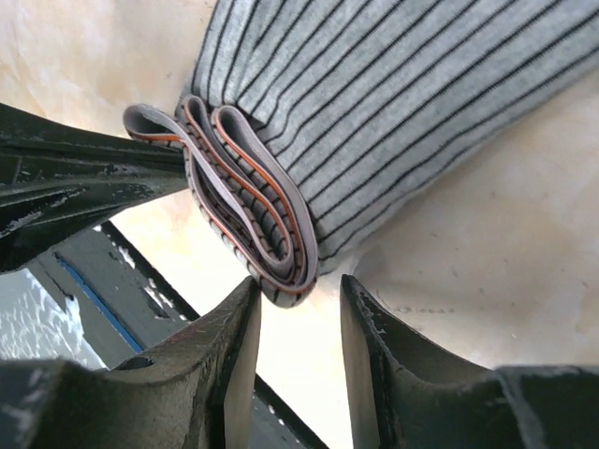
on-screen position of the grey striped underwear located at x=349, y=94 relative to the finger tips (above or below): Above.
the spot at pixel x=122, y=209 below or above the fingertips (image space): Above.
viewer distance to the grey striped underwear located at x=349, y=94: 4.7 inches.
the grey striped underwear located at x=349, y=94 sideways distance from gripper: 0.6 inches to the right.
